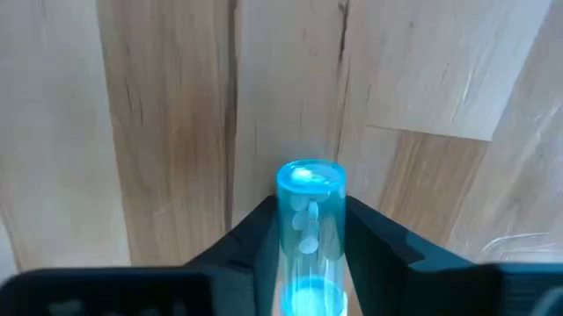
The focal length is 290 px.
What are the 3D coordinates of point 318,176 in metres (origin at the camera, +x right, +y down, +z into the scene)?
(0.010, 0.006, 0.093)

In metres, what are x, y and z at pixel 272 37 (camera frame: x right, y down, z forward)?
(-0.005, -0.038, 0.088)

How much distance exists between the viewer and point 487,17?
83 millimetres

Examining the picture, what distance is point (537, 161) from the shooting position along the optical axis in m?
0.100

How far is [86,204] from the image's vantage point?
11.5 cm

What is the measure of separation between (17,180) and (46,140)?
0.024 m

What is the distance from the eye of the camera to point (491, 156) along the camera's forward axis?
100 mm

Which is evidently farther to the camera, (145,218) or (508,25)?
(145,218)

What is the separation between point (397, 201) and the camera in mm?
109

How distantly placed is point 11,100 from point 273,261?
0.349ft

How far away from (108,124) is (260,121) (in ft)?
0.180

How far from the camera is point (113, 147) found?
0.343 ft

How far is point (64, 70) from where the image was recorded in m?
0.094

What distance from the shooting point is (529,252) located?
11.6 cm

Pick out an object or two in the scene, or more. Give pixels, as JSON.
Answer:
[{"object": "blue see-through bottle", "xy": [310, 219]}]

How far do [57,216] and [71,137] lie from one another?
39mm

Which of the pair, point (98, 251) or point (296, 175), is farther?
point (98, 251)
